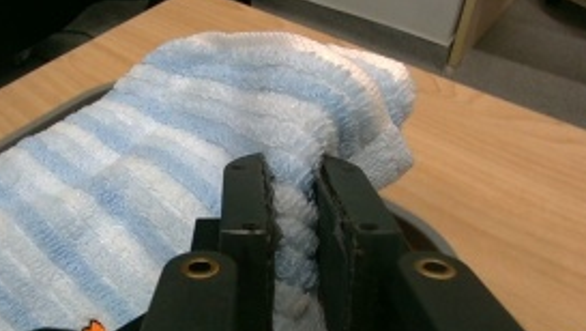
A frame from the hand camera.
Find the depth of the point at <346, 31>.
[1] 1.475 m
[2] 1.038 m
[1] 1.475 m
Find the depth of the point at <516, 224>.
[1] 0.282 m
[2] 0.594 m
[1] 0.282 m
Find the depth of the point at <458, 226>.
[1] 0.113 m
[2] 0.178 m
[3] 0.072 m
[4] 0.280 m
[4] 0.280 m
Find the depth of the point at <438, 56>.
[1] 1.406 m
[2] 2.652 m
[1] 1.406 m
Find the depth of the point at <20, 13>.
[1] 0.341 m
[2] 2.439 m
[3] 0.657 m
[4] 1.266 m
[4] 1.266 m
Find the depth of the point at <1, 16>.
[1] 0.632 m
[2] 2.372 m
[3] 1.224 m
[3] 1.224 m
